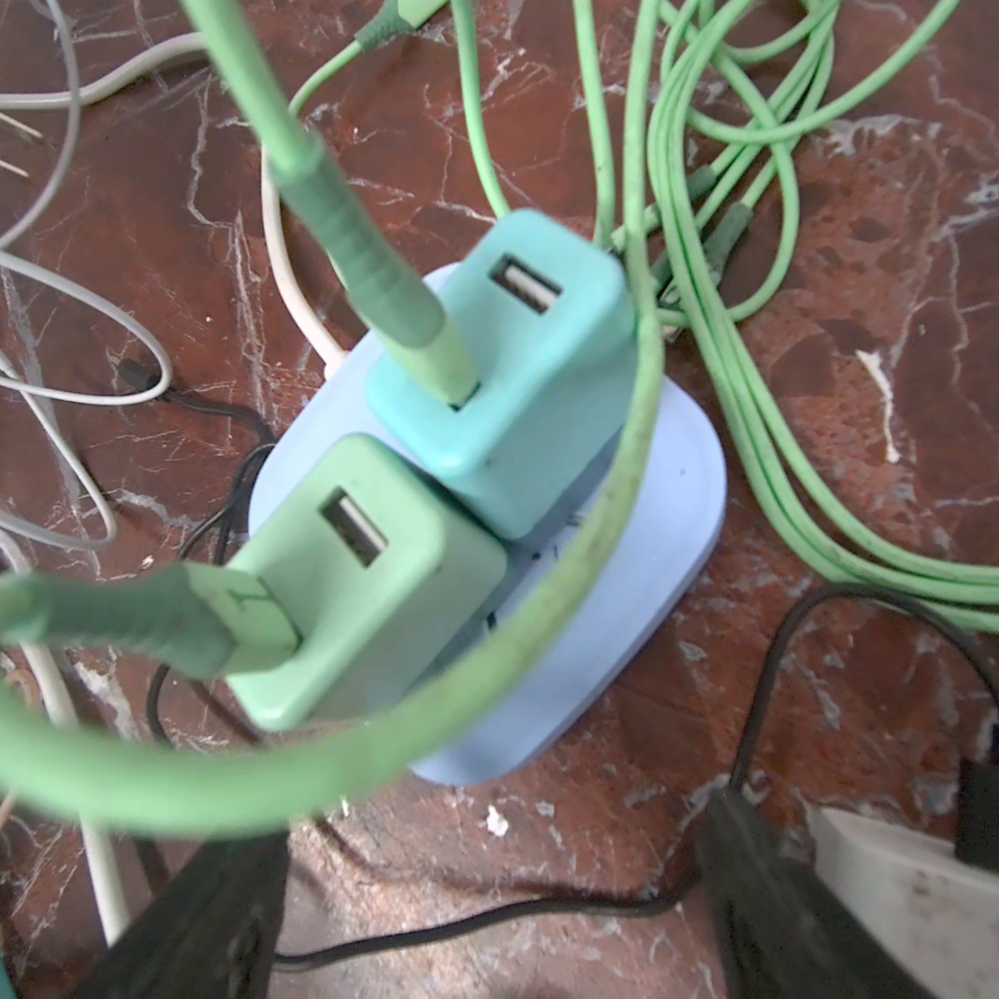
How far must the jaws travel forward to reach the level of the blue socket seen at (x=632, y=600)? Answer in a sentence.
The remaining forward travel before the fingers are even with the blue socket seen at (x=632, y=600) is 0.035 meters.
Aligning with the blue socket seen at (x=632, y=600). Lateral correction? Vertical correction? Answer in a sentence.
Centering the claw on the blue socket seen at (x=632, y=600) means moving it 0.031 meters right and 0.012 meters up.
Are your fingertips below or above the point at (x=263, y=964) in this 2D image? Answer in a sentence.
In the 2D image, the fingertips are above the point at (x=263, y=964).
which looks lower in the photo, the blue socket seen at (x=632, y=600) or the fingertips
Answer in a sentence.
In the photo, the fingertips appear lower than the blue socket seen at (x=632, y=600).
